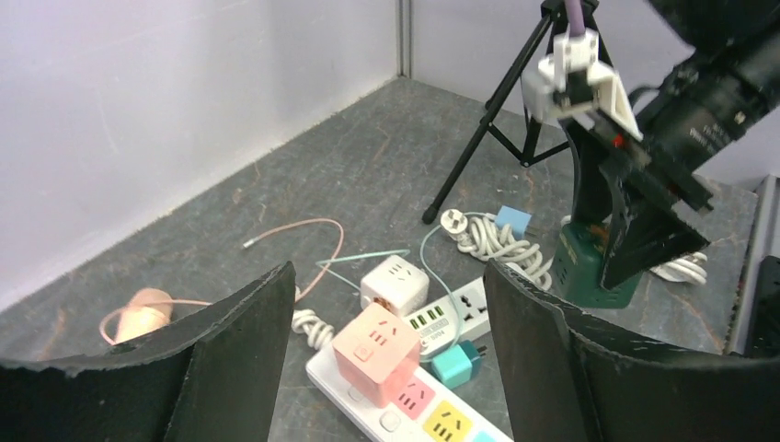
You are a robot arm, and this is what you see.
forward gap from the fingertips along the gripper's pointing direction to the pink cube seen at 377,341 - 6 cm
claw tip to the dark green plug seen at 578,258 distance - 23 cm
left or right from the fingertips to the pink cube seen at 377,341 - left
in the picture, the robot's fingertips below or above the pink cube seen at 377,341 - above
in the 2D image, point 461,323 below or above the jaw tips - below
